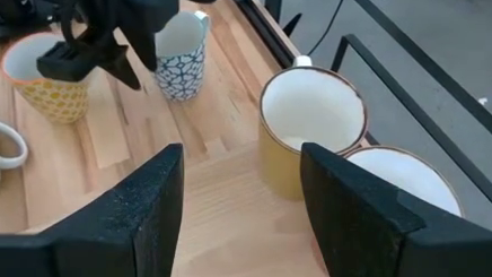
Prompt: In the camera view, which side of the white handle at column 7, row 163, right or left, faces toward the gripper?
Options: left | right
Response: right

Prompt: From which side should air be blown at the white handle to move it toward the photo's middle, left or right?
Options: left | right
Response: left

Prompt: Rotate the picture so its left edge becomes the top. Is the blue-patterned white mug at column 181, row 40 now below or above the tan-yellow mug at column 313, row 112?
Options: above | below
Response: above

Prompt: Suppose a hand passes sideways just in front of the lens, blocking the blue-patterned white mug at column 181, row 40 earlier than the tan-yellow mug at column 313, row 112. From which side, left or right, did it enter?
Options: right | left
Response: left

